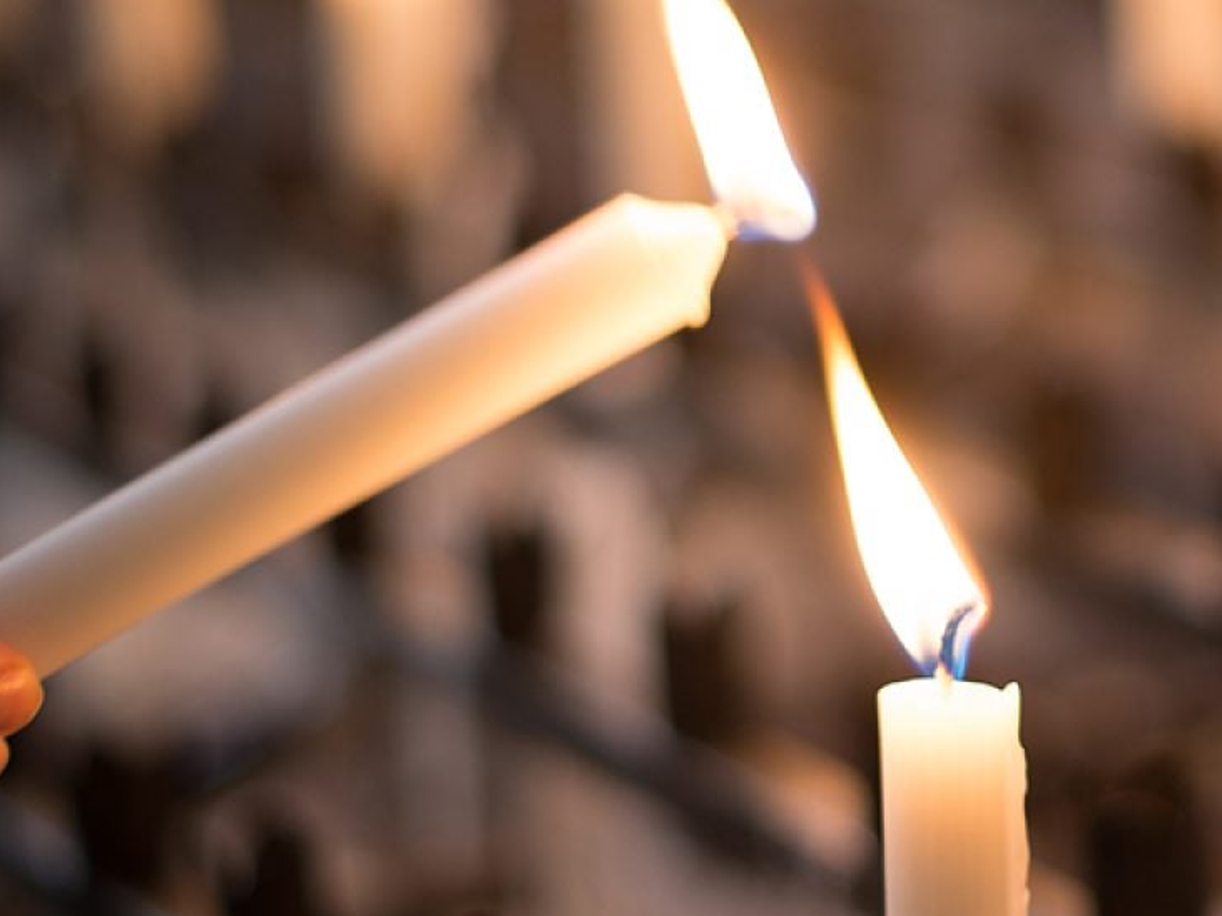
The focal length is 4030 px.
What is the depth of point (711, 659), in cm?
77.1
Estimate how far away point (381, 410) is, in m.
0.532
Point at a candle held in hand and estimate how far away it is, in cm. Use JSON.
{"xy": [400, 390], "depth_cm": 53.0}
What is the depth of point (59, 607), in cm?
54.6
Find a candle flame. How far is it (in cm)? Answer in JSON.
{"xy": [895, 515], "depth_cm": 53.7}
